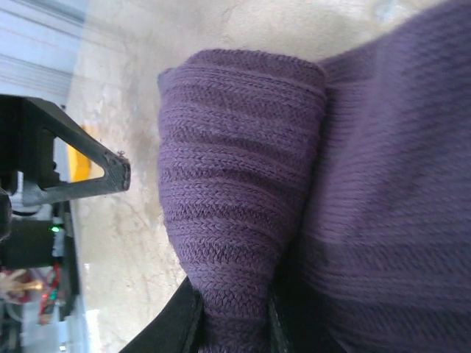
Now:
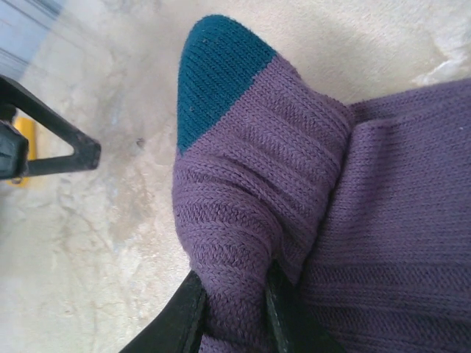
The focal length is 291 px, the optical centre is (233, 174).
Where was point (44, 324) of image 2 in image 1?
[116, 298]
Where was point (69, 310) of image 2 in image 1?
[129, 285]
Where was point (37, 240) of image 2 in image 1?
[101, 228]
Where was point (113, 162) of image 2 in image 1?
[140, 146]
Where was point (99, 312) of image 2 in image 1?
[149, 283]
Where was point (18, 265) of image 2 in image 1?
[93, 251]
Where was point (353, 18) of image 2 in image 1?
out of view
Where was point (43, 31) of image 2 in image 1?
[77, 41]
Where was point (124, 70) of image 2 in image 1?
[135, 57]
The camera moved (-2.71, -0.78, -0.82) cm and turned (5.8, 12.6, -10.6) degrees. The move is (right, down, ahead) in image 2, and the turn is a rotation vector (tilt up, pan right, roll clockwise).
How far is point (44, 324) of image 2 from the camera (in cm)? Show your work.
In image 1: (116, 298)
Lens distortion: small
With the camera's turn undone = (116, 298) rotated by (-5.8, -12.6, 10.6) degrees = (-5, 320)
Shift in x = -5 - 44 = -49 px
Pixels from centre = -5 - 233 = -238 px
Depth = (focal length × move right - pixels from centre × move ahead) / shift = (291 × (-2.71) - (-238) × (-0.82)) / (-49) = (-788.61 - 195.16) / (-49) = -983.77 / (-49) = 20.1 cm
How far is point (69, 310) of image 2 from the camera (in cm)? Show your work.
In image 1: (129, 285)
Lens distortion: small
With the camera's turn undone = (129, 285) rotated by (-5.8, -12.6, 10.6) degrees = (16, 305)
Shift in x = 16 - 69 = -53 px
Pixels from centre = 16 - 233 = -217 px
Depth = (focal length × move right - pixels from centre × move ahead) / shift = (291 × (-2.71) - (-217) × (-0.82)) / (-53) = (-788.61 - 177.94) / (-53) = -966.55 / (-53) = 18.2 cm
